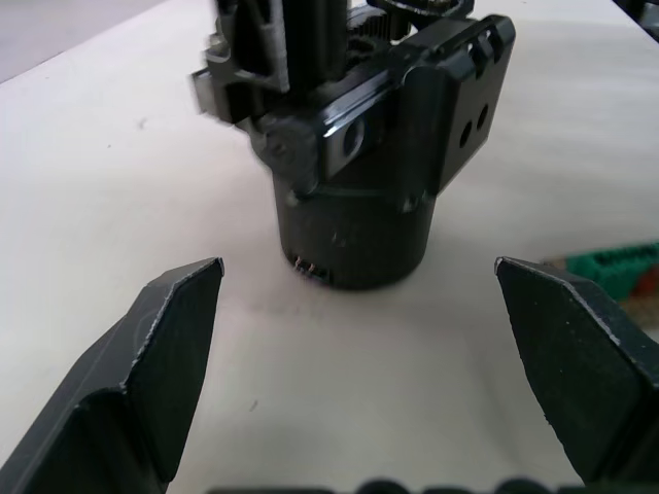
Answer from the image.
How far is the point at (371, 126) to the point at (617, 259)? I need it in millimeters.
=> About 83 millimeters
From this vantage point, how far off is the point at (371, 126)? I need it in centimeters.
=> About 7.5 centimeters
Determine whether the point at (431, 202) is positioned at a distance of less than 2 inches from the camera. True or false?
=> False
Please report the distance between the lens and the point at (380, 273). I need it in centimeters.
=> About 11.7 centimeters
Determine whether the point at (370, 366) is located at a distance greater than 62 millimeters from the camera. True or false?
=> True
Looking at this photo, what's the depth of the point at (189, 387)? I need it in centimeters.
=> About 7.5 centimeters
